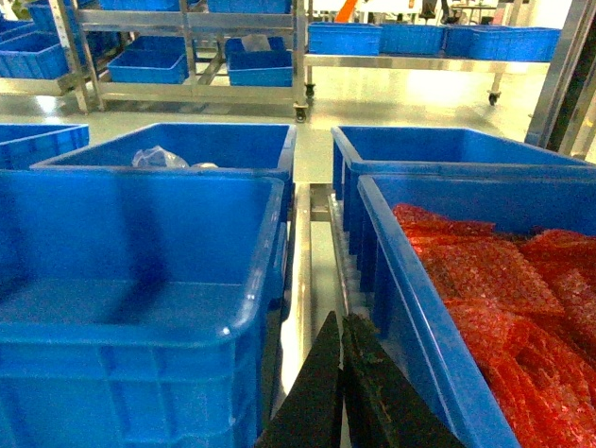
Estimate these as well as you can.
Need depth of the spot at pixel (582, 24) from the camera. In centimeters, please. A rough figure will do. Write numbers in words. sixty-five centimetres
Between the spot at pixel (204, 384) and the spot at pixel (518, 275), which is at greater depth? the spot at pixel (518, 275)
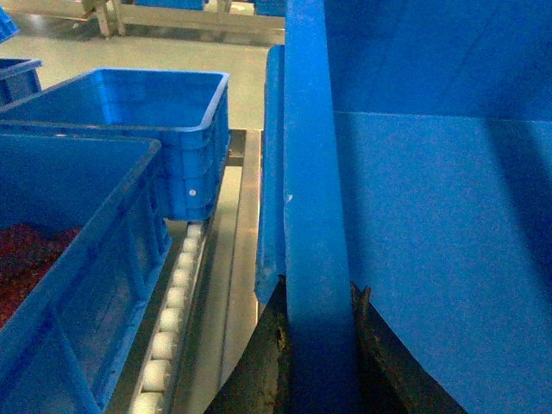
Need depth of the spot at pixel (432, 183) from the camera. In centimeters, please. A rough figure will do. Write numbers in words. thirty centimetres
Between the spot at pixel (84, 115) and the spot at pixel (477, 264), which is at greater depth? the spot at pixel (84, 115)
